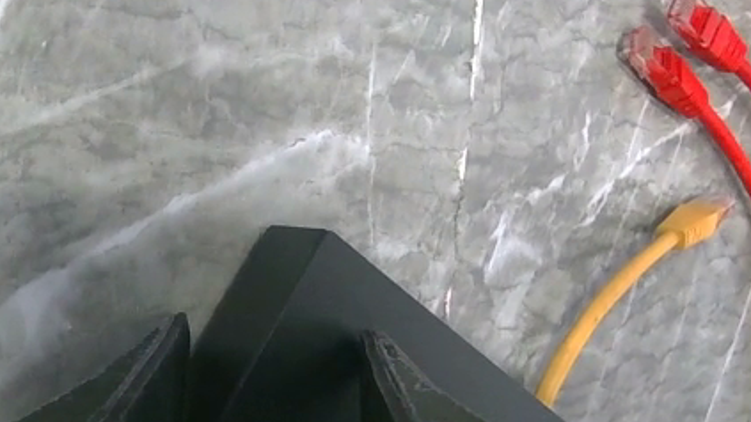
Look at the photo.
- How should the gripper move laterally to line up with the yellow plug @ x=693, y=222: to the right or to the left?
A. left
B. right
- B
- Is the gap between the gripper fingertips and the red plug @ x=702, y=25 larger than 9 centimetres, measured in a straight line?
A. No
B. Yes
- B
- In screen terms, is the yellow plug @ x=693, y=222 up or down from the red plug @ x=702, y=25?
A. down
B. up
- A
